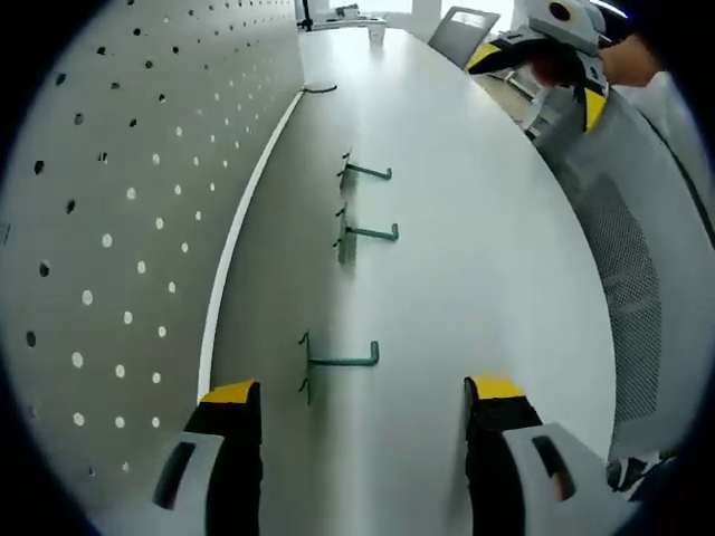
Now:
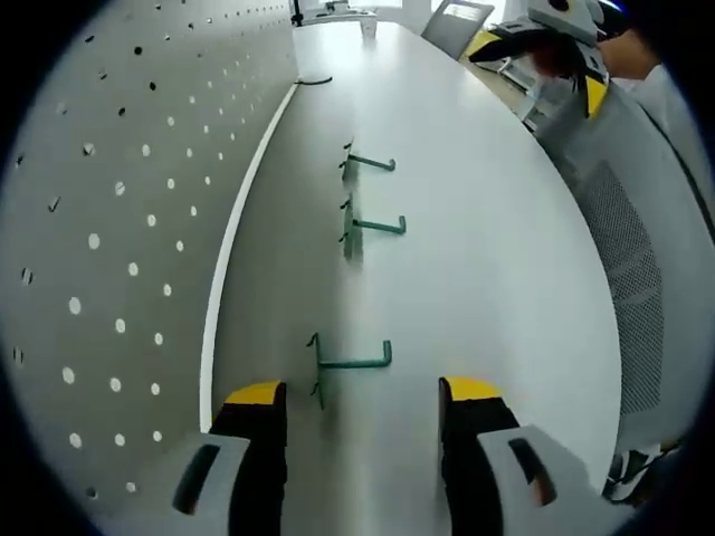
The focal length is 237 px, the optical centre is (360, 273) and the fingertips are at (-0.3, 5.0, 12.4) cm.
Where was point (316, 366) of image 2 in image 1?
[306, 362]
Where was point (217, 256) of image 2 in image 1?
[219, 258]
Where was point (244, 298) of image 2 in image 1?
[243, 298]
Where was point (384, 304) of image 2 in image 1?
[375, 306]
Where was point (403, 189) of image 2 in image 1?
[400, 197]
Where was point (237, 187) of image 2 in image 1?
[240, 194]
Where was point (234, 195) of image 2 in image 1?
[236, 202]
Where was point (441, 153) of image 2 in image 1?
[439, 162]
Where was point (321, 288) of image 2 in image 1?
[314, 290]
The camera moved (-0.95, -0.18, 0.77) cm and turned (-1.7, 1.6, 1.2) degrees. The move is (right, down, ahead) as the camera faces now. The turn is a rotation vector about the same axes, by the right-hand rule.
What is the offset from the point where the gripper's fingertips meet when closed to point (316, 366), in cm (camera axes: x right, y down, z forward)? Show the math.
In image 1: (306, 362)
Lens distortion: small
Corrected for the turn = (306, 362) rotated by (1.7, -1.6, -1.2) degrees = (301, 356)
Disparity in x = 301 − 316 = -15 px
Pixels from centre = 301 − 360 = -59 px
Depth = (focal length × move right − pixels from centre × move ahead) ÷ disparity = (237 × (-0.95) − (-59) × 0.77) ÷ (-15) = (-225.15 − (-45.43)) ÷ (-15) = -179.72 ÷ (-15) = 12.0 cm
Right of the camera ≈ -2.4 cm
Down from the camera ≈ 5.1 cm
Offset = (right, down, depth) − fingertips = (-2.4, 5.1, 12.0) − (-0.3, 5.0, 12.4) = (-2.1, 0.1, -0.4) cm
If I closed now, would that point be between the fingertips? maybe
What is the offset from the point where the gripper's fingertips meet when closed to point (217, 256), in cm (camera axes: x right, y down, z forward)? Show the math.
In image 1: (219, 258)
Lens distortion: too large to triangulate
Depth ≈ 14.3 cm
Right of the camera ≈ -10.0 cm
Down from the camera ≈ -1.2 cm
Offset = (right, down, depth) − fingertips = (-10.0, -1.2, 14.3) − (-0.3, 5.0, 12.4) = (-9.7, -6.2, 1.9) cm
If I closed now, would that point be between the fingertips? no
